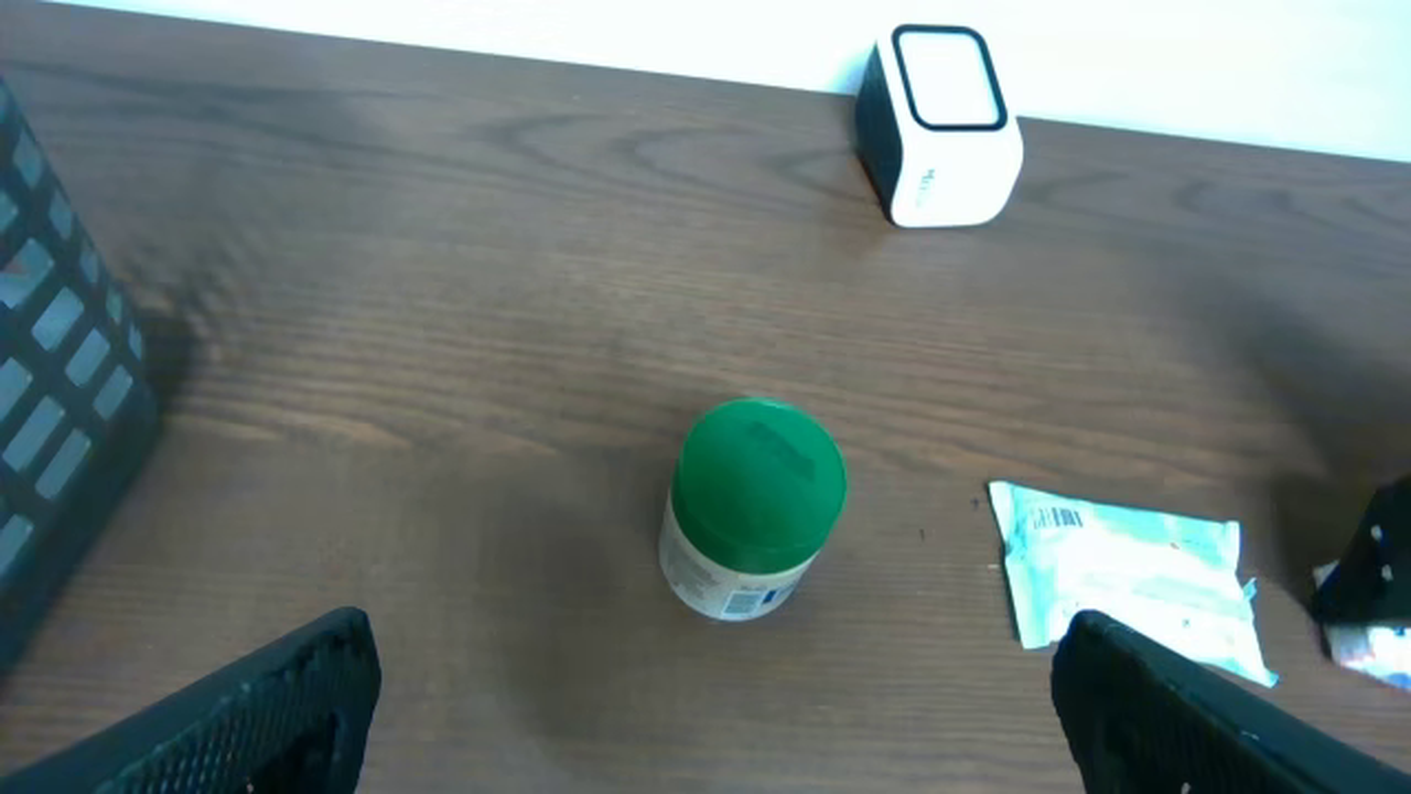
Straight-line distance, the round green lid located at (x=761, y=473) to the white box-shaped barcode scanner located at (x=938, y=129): 30 cm.
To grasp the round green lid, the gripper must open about 6 cm.
